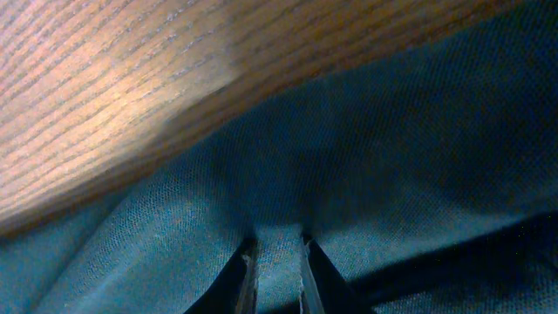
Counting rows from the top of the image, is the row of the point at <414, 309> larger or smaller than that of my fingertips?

Larger.

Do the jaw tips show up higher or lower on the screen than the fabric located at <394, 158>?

Lower.

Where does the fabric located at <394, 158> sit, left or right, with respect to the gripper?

Right.

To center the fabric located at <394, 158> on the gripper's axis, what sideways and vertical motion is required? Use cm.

3.8 cm to the right and 3.3 cm up.

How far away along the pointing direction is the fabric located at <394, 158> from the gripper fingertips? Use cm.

1.0 cm.

